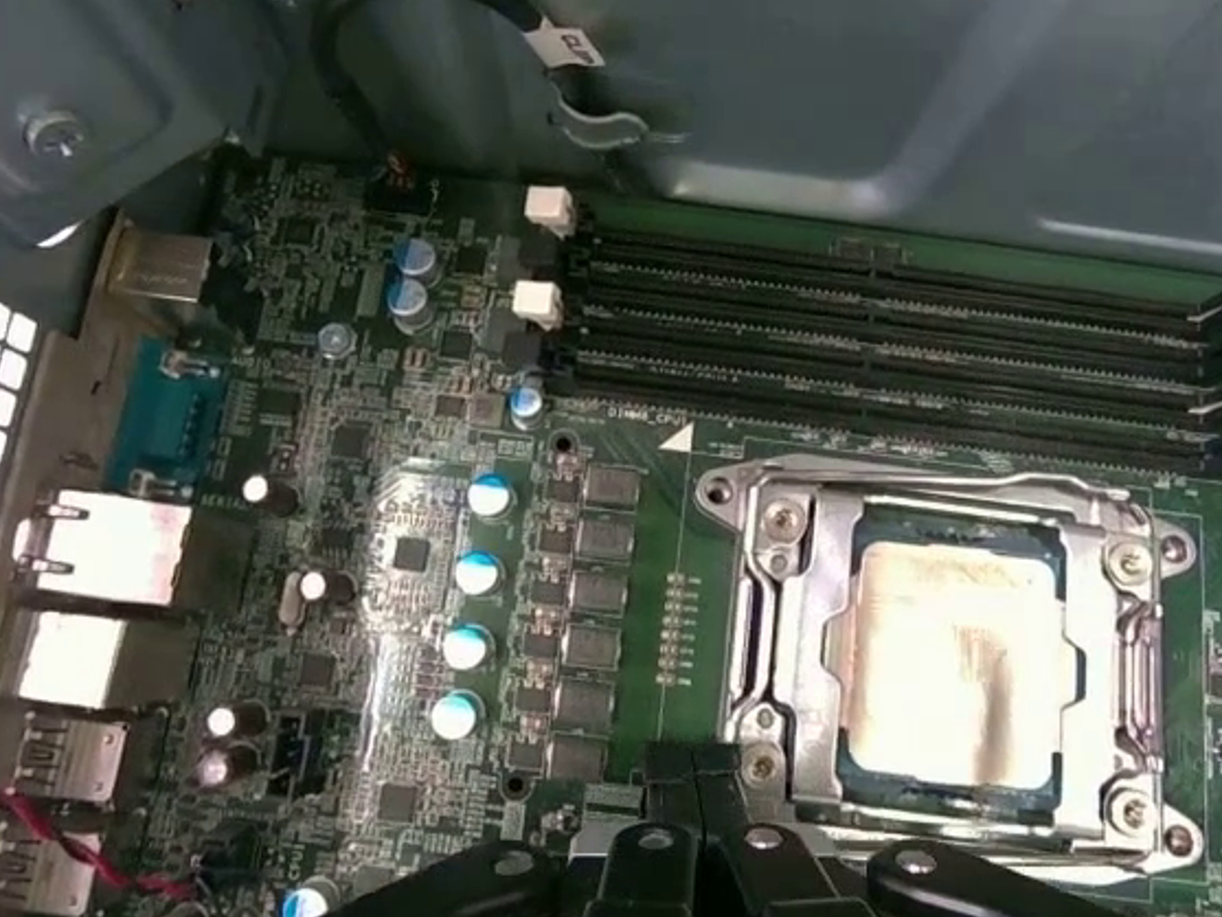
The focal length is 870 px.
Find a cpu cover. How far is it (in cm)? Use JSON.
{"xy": [935, 499], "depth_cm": 17.3}
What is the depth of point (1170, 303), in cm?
18.5
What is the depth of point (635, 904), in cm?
9.3
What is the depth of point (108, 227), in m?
0.153
